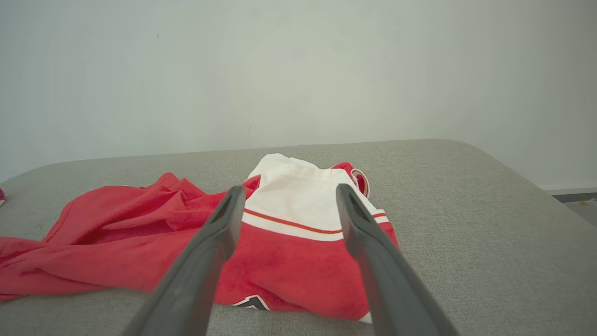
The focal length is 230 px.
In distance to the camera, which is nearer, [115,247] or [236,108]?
[115,247]

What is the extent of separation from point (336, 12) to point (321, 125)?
262 mm

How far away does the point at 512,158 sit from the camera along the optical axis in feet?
2.237

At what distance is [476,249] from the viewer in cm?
23.1

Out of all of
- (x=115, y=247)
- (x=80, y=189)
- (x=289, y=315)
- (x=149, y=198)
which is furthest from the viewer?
(x=80, y=189)

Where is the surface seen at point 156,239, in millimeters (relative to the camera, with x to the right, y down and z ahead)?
(-142, 54, 226)

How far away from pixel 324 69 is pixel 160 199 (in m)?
0.493

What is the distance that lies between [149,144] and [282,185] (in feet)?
2.032

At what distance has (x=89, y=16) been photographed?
1.697ft

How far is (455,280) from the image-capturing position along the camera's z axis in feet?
0.671

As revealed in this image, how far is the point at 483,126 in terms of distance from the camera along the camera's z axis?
636 millimetres

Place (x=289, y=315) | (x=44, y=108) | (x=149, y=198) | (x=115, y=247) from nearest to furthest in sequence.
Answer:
(x=289, y=315)
(x=115, y=247)
(x=149, y=198)
(x=44, y=108)

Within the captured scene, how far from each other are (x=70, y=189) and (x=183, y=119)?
33.5 centimetres

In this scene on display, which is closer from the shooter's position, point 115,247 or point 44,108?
point 115,247

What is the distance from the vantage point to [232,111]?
631 millimetres

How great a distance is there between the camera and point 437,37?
1.741ft

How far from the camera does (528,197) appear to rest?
30.2 cm

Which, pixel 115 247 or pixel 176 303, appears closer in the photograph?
pixel 176 303

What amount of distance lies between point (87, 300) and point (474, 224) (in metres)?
0.416

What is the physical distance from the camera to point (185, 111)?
0.633 m

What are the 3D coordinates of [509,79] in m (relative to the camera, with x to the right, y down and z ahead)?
(0.547, -0.276, 0.570)

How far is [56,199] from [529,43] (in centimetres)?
104.5

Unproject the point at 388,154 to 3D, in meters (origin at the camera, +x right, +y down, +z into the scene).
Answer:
(0.166, -0.056, 0.422)
